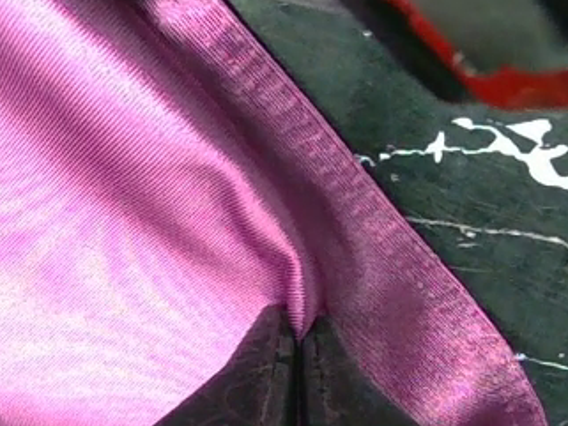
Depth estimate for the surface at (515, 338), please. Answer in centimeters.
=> Maybe 15.1 cm.
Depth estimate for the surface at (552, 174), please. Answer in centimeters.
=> Maybe 13.3 cm.
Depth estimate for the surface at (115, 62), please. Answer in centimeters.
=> Maybe 12.7 cm.
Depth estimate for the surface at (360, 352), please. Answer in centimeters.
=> Maybe 15.5 cm.
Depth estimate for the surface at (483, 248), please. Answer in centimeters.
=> Maybe 14.2 cm.
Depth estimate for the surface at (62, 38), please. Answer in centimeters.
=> Maybe 12.6 cm.
